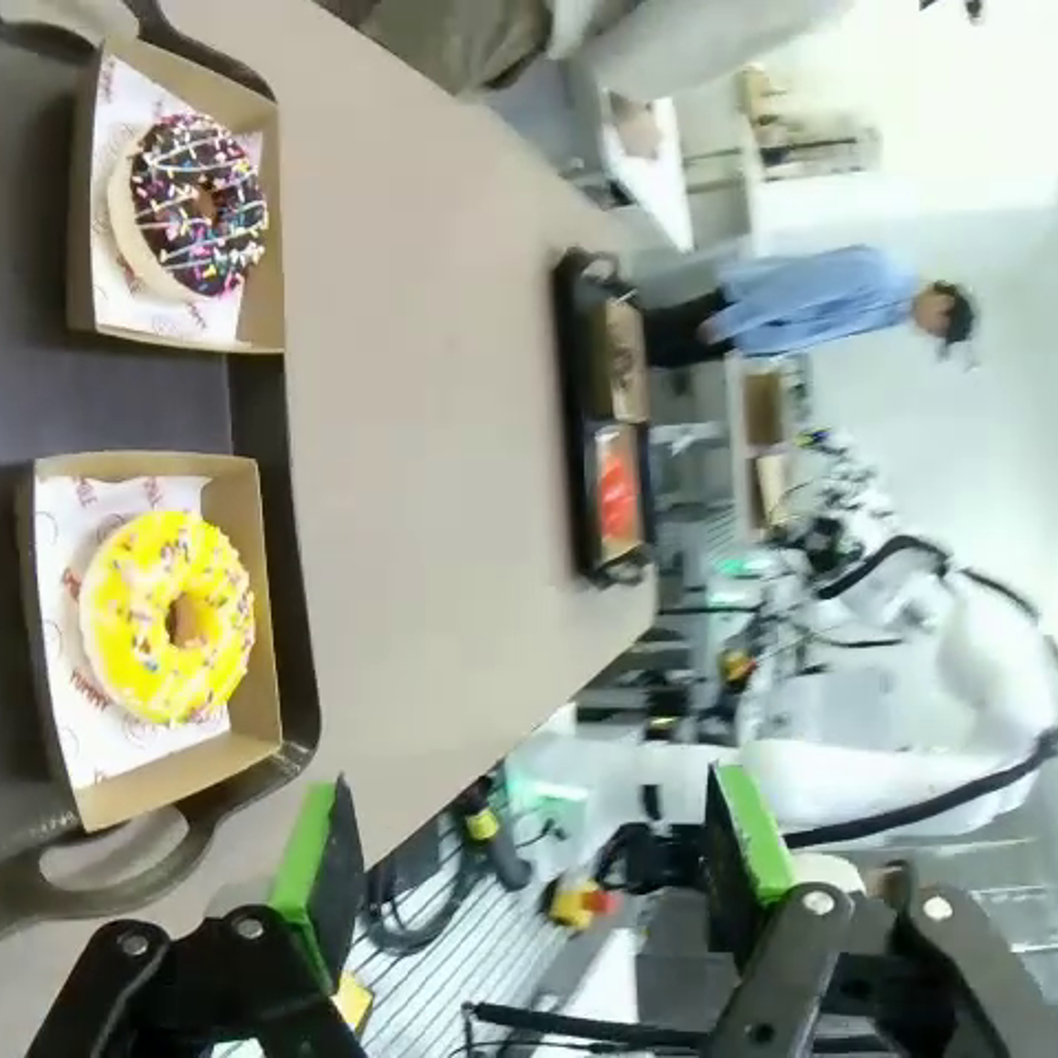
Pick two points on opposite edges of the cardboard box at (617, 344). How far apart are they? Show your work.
Real size ≈ 15.1 cm
Edge pixels: (616, 300), (620, 419)
Apparent size = √((620 − 616)² + (419 − 300)²) = 119 px
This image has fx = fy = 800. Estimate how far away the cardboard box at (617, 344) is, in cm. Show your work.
Distance from the camera = focal length × real size / apparent size = 800 × 15.1 / 119 = 101.5 cm
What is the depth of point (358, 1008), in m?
0.636
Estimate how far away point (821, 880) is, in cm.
10.0
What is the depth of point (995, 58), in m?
3.563
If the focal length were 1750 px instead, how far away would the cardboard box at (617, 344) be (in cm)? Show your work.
Distance from the camera = focal length × real size / apparent size = 1750 × 15.1 / 119 = 222.1 cm
